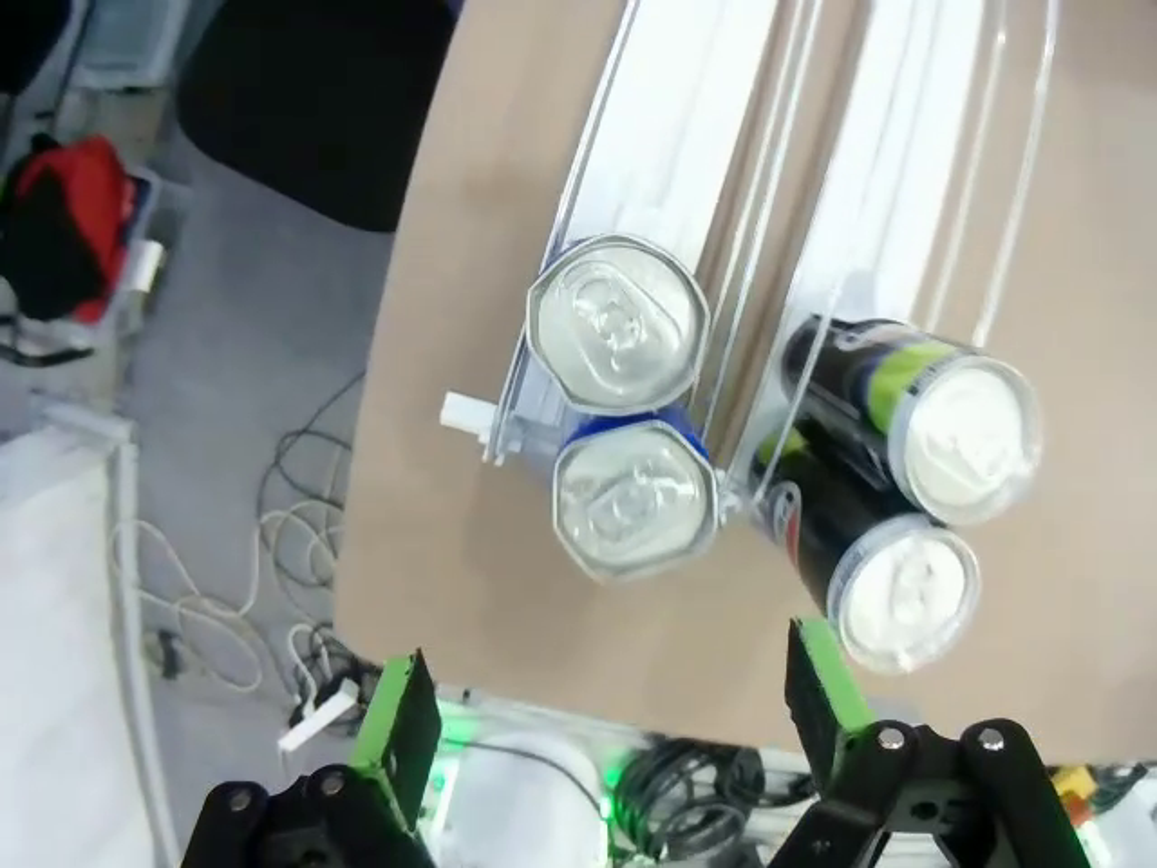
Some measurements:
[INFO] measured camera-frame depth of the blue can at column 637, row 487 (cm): 19.3
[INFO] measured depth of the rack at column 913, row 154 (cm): 28.5
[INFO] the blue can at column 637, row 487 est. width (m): 0.049
